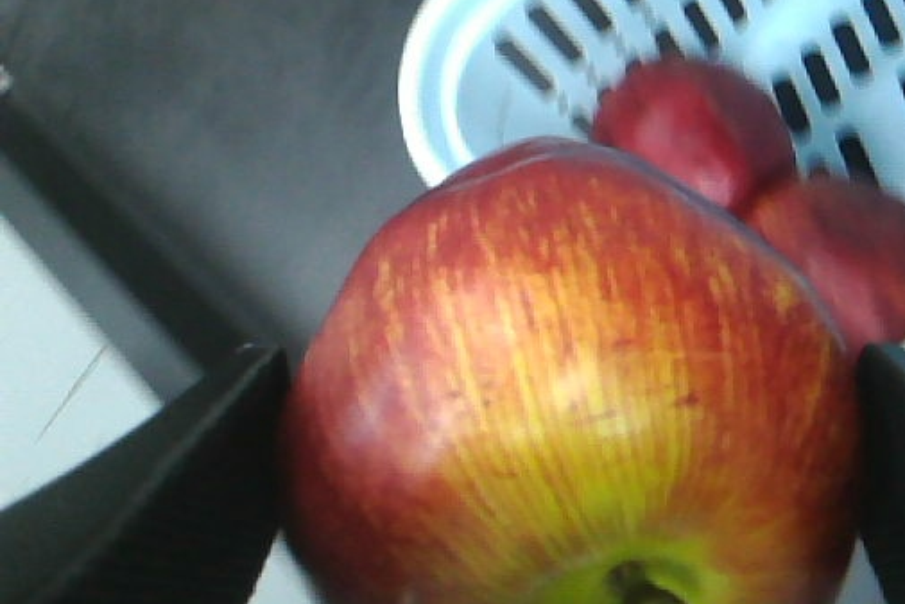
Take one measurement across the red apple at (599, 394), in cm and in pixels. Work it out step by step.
True size ~ 6.7 cm
Edges: (293, 394), (852, 394)
Size in the image = 852 - 293 = 559 px
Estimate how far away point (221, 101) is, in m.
0.527
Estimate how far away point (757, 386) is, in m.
0.097
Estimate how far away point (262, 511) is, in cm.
10.7
